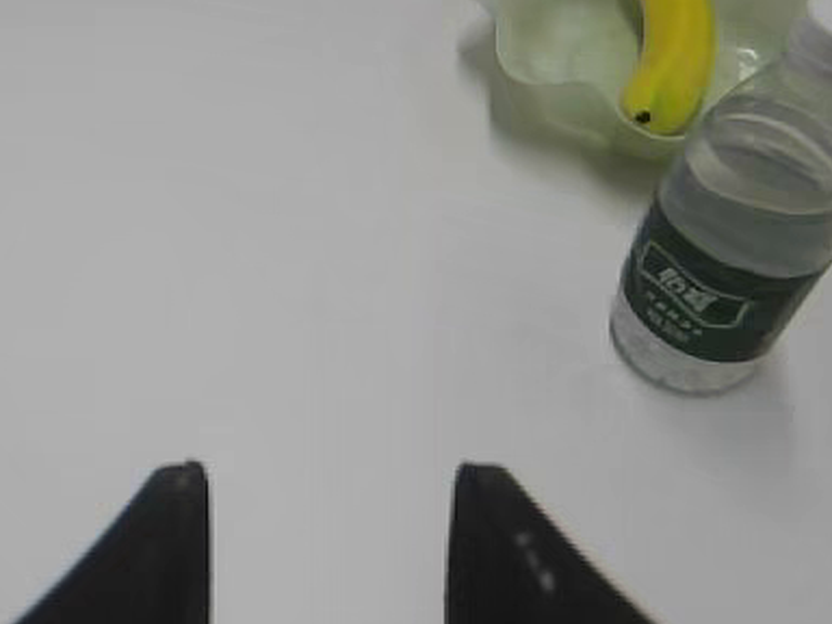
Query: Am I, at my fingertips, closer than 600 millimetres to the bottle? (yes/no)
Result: yes
